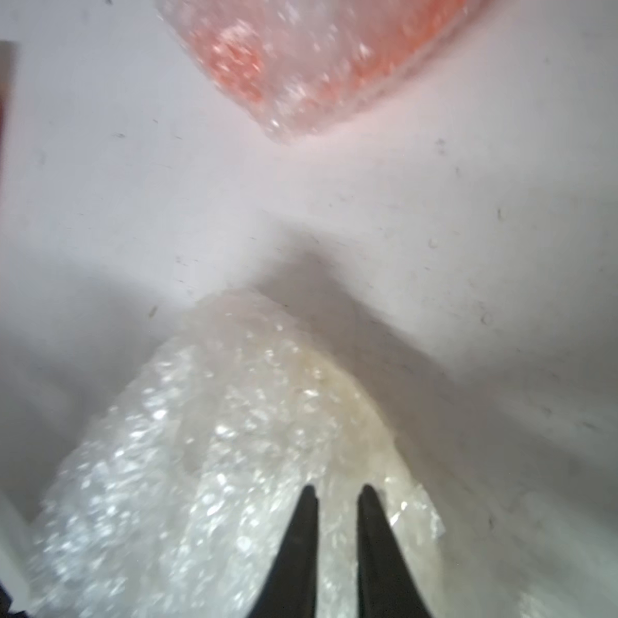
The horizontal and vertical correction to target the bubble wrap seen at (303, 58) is 1.2 cm to the left and 10.5 cm up.
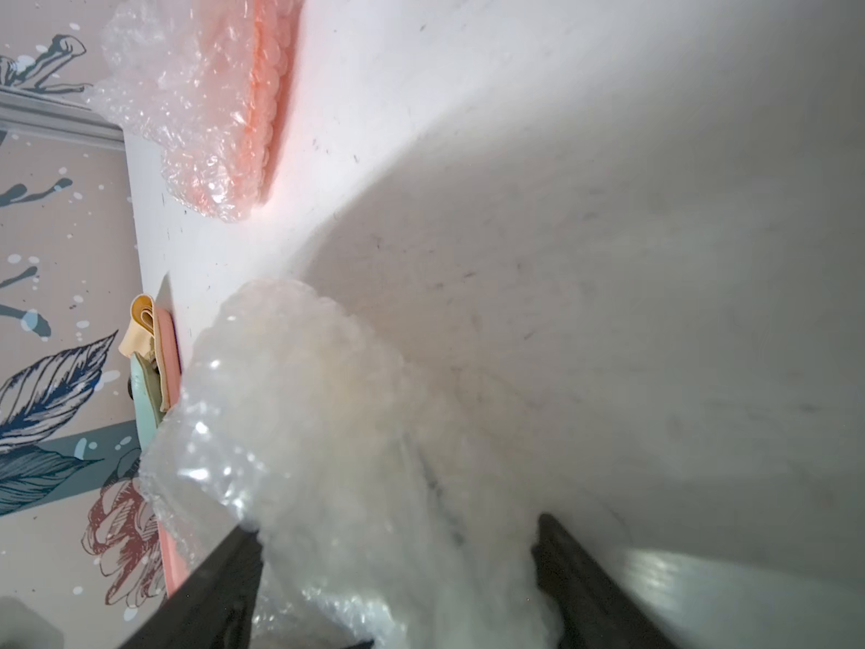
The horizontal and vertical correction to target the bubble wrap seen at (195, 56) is 8.9 cm to the left and 11.4 cm up.
